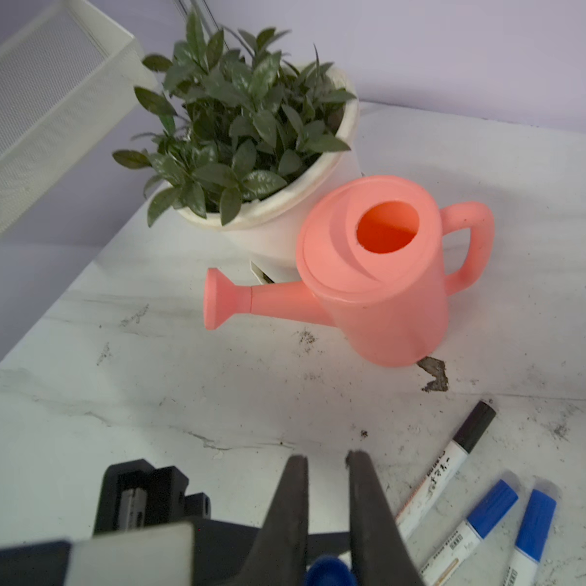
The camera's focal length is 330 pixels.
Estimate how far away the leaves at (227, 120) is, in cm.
20.1
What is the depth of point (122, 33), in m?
0.376
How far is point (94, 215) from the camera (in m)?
0.541
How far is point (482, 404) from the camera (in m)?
0.237
